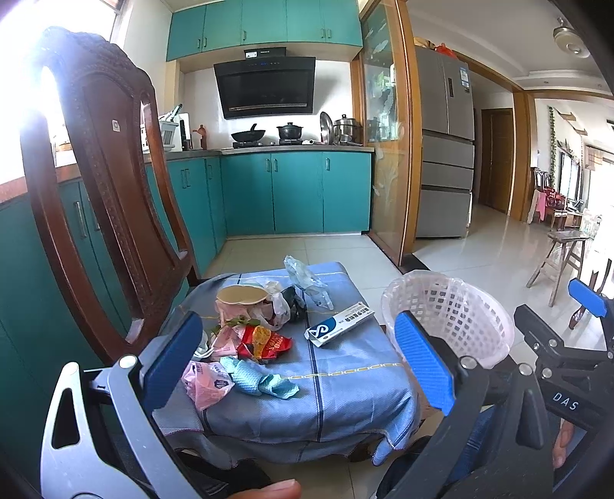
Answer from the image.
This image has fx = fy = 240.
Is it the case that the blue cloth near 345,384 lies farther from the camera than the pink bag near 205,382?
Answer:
yes
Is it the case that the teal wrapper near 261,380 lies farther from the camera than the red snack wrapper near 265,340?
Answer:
no
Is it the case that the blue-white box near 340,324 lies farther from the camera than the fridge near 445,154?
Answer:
no
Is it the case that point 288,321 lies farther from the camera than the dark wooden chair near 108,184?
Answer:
yes
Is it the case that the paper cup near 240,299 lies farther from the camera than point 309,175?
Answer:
no
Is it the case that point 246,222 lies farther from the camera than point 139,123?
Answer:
yes
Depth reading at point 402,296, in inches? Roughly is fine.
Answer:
18 inches
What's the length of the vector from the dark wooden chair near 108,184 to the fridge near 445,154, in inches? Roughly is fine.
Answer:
90 inches
